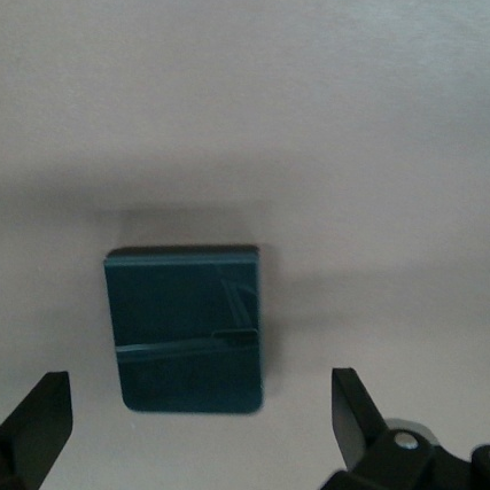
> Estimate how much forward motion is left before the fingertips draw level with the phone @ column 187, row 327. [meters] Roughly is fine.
0.04
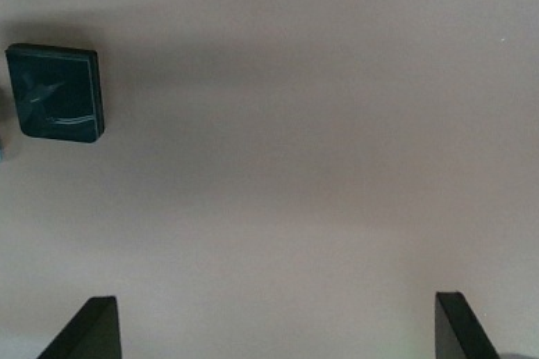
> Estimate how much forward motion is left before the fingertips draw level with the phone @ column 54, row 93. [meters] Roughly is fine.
0.30
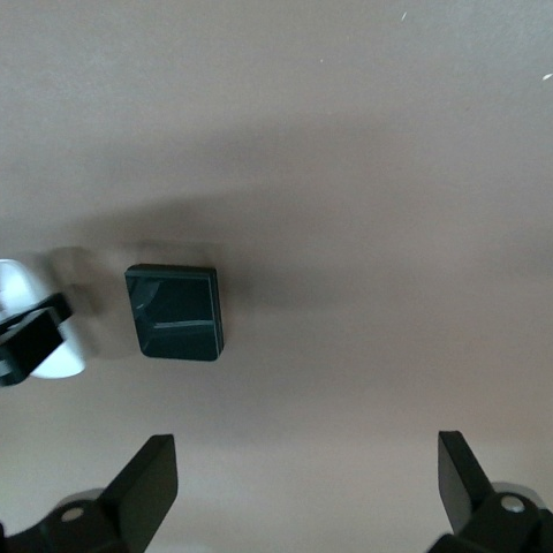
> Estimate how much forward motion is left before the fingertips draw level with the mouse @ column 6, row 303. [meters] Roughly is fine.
0.20
